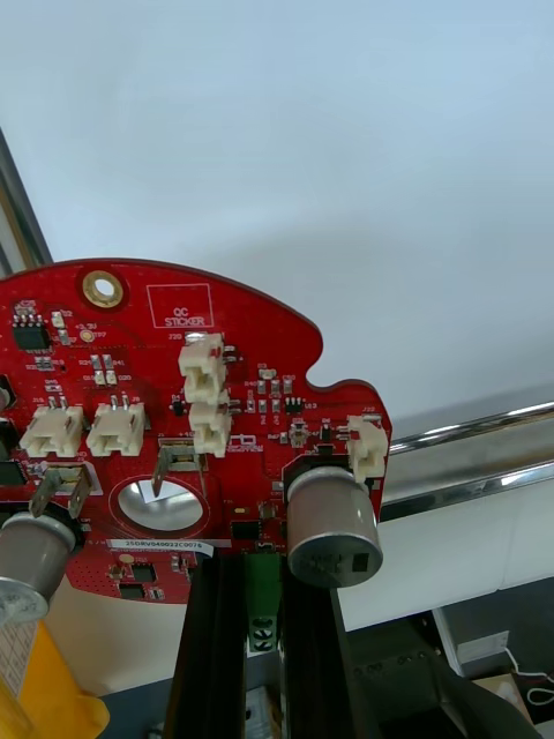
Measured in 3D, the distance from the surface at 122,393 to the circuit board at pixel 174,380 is 1.0 centimeters.
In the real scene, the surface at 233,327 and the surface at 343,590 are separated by 25.4 centimeters, point to point.
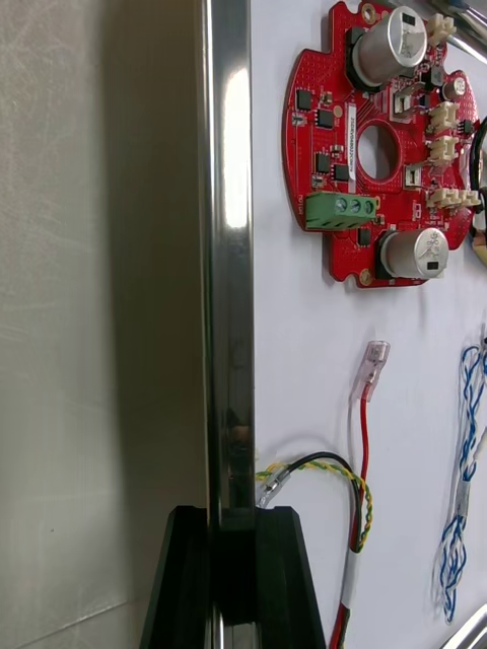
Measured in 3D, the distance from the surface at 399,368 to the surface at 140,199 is 13.4 centimeters.
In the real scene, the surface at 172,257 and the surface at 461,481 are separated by 20.9 centimeters, point to point.
